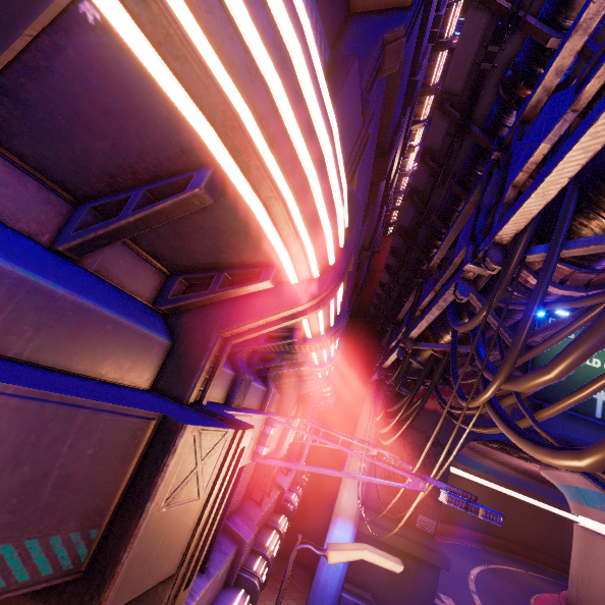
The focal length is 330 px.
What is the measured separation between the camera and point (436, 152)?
8.43 meters

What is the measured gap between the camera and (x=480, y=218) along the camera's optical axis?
5.34 m

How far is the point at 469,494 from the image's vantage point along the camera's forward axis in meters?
4.09

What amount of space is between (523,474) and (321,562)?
49041 millimetres

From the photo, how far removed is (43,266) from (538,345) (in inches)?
237

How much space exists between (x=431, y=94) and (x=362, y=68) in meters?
14.6

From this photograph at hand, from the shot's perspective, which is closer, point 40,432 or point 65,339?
point 40,432

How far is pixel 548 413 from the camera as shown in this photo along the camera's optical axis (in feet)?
13.9

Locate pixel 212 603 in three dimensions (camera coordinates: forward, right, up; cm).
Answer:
(511, -142, -477)

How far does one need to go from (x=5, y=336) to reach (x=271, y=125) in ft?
4.39

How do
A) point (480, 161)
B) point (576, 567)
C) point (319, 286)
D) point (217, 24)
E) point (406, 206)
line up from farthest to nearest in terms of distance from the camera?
point (576, 567)
point (406, 206)
point (480, 161)
point (319, 286)
point (217, 24)

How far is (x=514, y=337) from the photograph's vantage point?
4.05 meters

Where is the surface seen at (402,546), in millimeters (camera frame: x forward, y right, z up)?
(16019, 5023, -12209)

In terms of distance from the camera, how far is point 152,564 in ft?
4.80

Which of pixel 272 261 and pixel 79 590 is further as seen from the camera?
pixel 272 261

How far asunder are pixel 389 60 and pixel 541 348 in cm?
451

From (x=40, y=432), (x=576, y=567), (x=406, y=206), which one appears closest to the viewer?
(x=40, y=432)

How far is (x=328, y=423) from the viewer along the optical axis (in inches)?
823

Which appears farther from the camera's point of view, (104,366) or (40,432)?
(104,366)

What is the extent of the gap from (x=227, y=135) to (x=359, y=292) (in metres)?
17.1

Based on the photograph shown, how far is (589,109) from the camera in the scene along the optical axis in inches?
159

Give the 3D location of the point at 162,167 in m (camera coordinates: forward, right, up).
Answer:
(1.37, -0.58, 0.56)

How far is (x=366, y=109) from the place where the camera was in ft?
8.81
